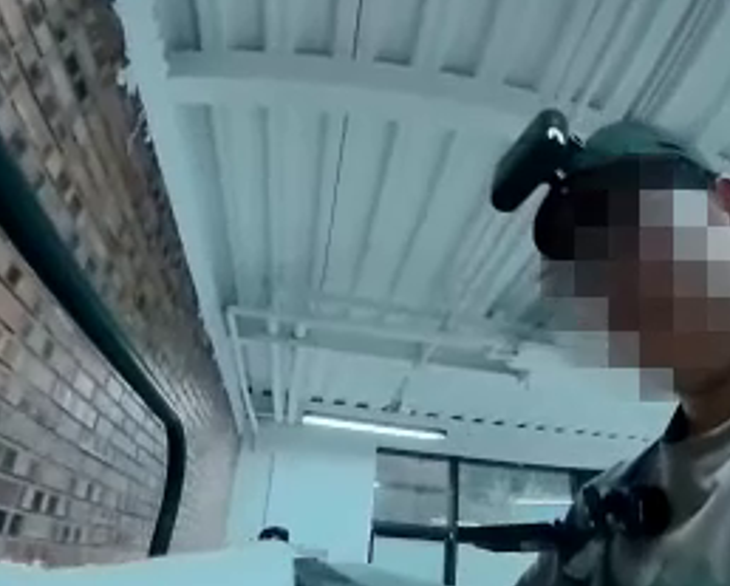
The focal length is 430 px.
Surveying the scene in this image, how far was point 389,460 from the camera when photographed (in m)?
4.25

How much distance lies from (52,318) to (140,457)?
30.39 inches

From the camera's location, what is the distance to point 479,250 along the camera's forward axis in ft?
7.38

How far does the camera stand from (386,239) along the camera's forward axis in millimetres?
2218

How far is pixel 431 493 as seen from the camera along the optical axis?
4164 mm

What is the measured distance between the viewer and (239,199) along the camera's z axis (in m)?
2.00

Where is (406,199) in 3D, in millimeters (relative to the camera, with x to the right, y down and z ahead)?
(191, -428, 1988)

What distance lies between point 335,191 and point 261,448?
9.515ft

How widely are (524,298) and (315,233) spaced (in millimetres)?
1306

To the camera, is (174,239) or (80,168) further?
(174,239)

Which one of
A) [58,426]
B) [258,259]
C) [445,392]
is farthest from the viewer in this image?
[445,392]

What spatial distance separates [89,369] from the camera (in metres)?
0.91

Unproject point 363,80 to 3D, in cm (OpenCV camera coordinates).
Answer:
(1.2, -70.1, 137.6)

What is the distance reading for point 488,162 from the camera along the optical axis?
5.902 ft

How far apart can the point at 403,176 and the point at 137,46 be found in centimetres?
118.3

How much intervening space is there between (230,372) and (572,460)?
400.9cm

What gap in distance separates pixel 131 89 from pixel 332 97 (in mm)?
629

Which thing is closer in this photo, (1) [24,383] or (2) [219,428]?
(1) [24,383]

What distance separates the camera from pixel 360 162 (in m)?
1.82

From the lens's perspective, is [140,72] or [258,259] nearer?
[140,72]

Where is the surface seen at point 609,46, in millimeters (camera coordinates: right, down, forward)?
(850, -845, 1339)

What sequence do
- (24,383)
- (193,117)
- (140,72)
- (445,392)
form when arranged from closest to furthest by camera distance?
(24,383) → (140,72) → (193,117) → (445,392)

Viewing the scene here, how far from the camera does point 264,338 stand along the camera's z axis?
2453 millimetres
